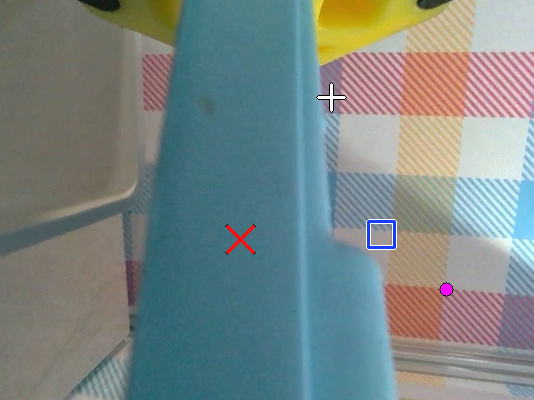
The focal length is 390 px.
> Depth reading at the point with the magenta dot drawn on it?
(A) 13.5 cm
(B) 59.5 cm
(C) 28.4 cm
B
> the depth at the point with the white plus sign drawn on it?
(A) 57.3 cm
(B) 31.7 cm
A
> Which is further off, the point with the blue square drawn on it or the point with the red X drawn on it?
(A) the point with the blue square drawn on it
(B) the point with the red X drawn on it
A
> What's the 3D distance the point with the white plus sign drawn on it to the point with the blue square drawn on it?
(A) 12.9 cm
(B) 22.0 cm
B
